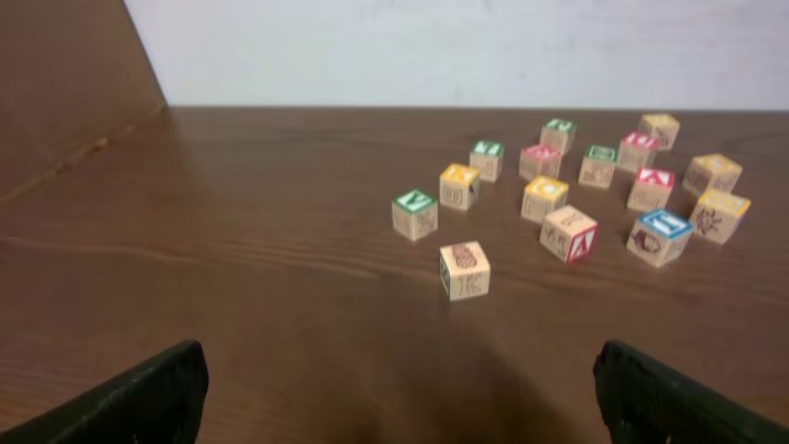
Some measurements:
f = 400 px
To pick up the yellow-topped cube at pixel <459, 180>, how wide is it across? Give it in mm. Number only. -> 37
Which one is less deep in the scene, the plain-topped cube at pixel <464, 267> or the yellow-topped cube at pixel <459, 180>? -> plain-topped cube
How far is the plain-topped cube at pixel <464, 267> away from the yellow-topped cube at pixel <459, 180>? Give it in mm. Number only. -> 114
